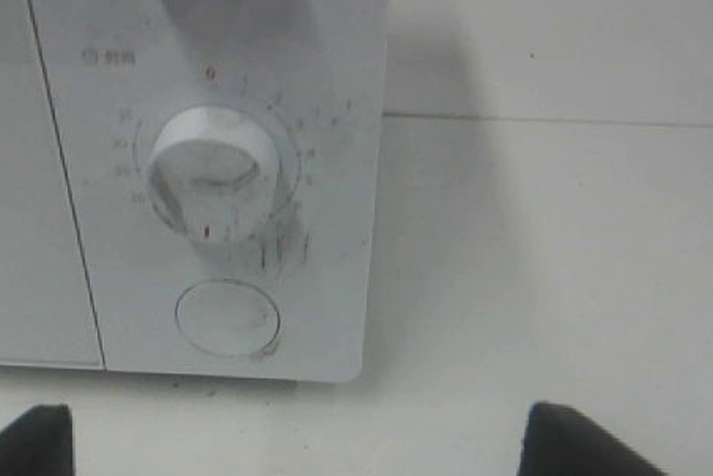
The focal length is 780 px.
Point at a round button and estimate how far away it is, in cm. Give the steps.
Pixel: (229, 316)
Opposite edges: (177, 318), (279, 318)
Apparent size = 279 - 177 = 102 px
True size ~ 3.5 cm
Distance = focal length * true size / apparent size = 780 * 3.5 / 102 = 26.8 cm
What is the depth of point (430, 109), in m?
0.503
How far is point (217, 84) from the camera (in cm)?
21.5
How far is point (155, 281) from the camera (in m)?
0.259
